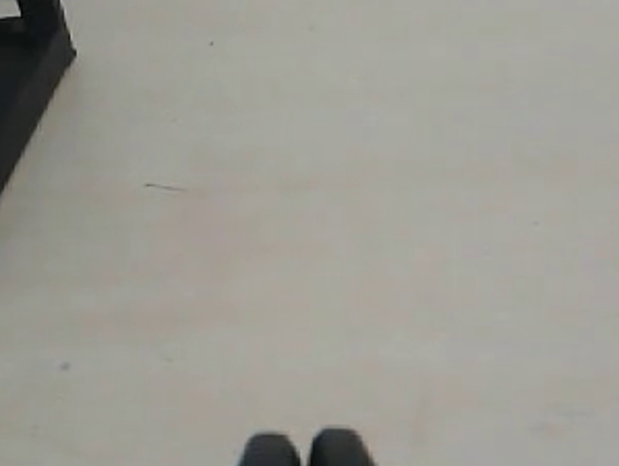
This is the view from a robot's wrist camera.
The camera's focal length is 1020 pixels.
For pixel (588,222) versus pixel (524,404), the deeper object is pixel (588,222).
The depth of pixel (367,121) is 512 millimeters.
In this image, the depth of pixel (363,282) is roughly 413 millimeters.
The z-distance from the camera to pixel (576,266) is 407 millimeters.
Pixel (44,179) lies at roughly 505 millimeters from the camera.
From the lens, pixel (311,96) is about 539 millimeters away.
